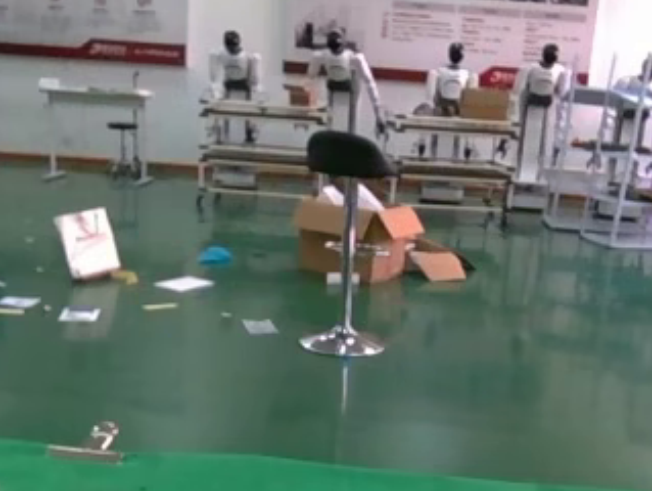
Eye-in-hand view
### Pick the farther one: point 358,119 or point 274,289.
point 358,119

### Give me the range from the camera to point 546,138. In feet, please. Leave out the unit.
17.1

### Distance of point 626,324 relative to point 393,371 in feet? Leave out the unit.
4.1

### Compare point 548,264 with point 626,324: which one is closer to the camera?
point 626,324

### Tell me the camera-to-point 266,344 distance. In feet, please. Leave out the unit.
10.5

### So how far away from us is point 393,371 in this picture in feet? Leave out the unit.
9.8

